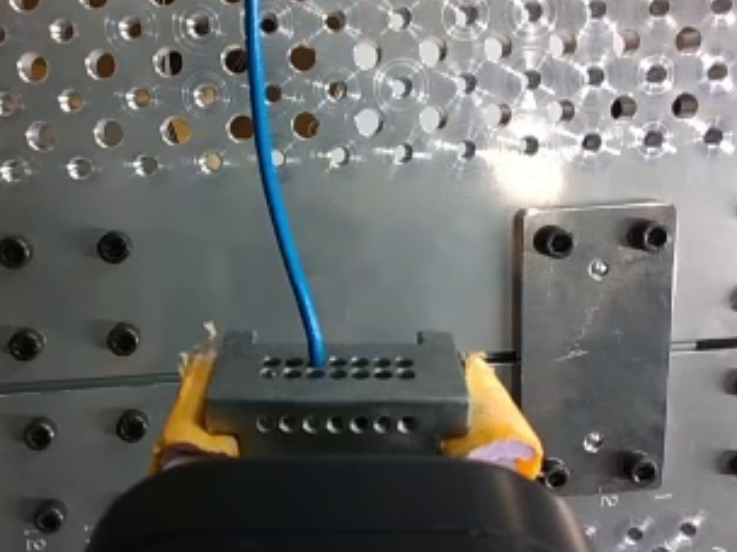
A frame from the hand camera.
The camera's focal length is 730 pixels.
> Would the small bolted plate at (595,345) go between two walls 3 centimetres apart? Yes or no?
No
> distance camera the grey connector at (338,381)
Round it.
12 centimetres
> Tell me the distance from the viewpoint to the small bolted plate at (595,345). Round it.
24 centimetres
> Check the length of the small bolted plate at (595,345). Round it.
10 centimetres
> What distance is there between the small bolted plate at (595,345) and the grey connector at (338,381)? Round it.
15 centimetres
